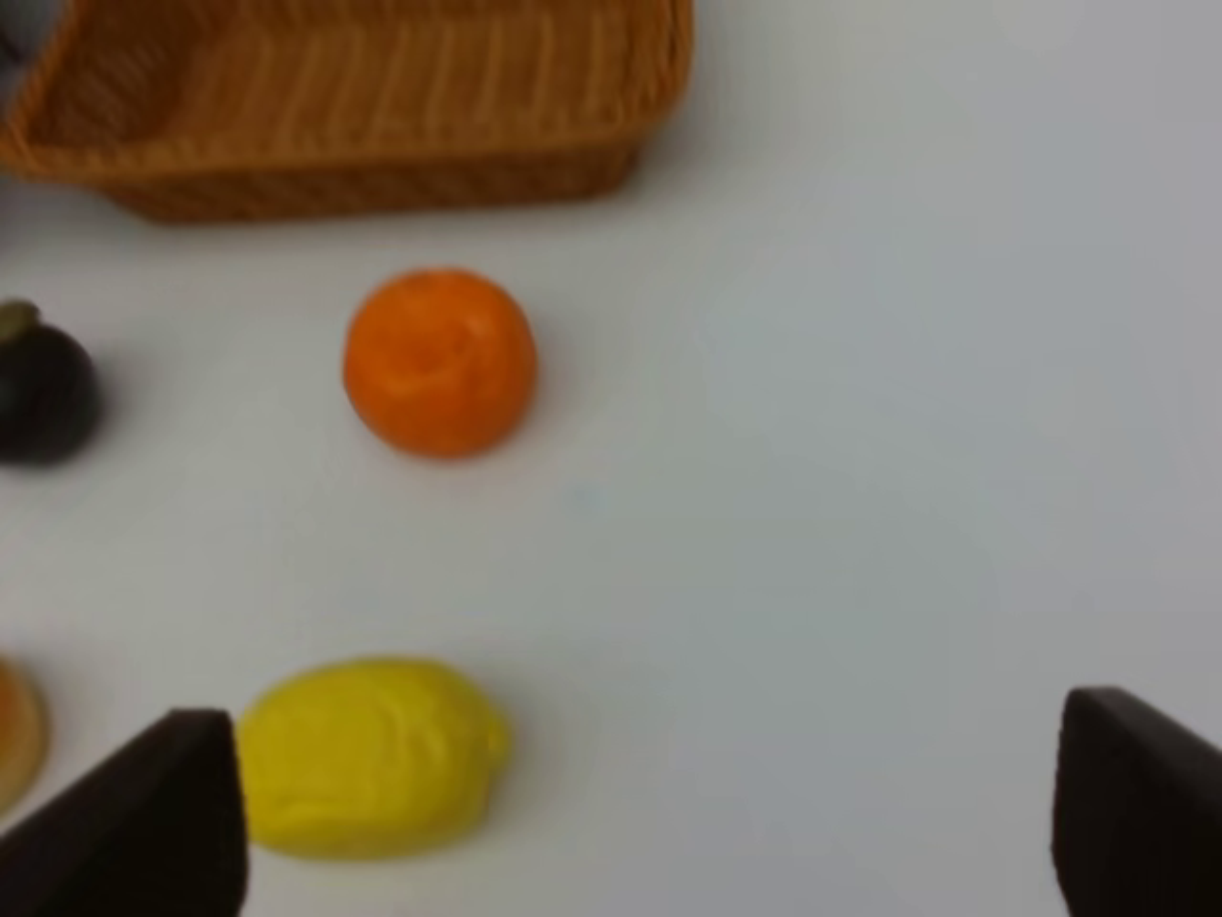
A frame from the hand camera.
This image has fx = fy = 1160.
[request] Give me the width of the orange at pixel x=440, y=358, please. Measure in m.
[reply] 0.068 meters.
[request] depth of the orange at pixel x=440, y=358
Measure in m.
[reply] 0.408 meters.
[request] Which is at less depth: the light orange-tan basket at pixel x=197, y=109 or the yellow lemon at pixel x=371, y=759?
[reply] The yellow lemon.
